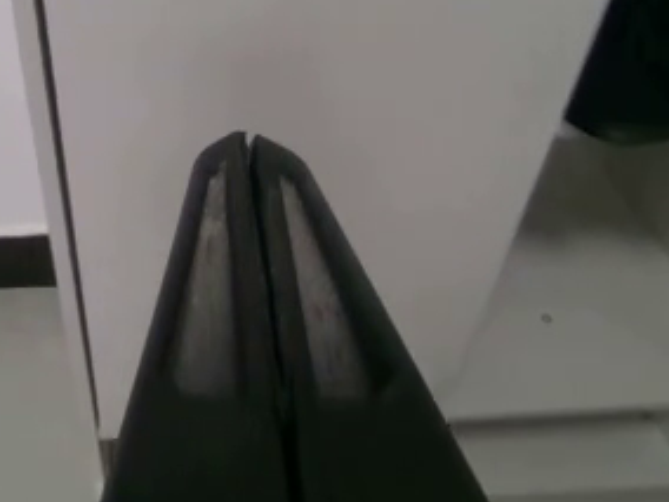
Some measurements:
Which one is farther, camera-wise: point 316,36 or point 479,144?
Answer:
point 479,144
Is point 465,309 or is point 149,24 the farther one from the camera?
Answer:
point 465,309
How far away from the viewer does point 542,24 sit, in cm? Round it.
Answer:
about 32 centimeters
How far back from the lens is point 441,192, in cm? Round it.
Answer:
about 38 centimeters
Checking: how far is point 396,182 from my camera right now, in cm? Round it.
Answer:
about 37 centimeters
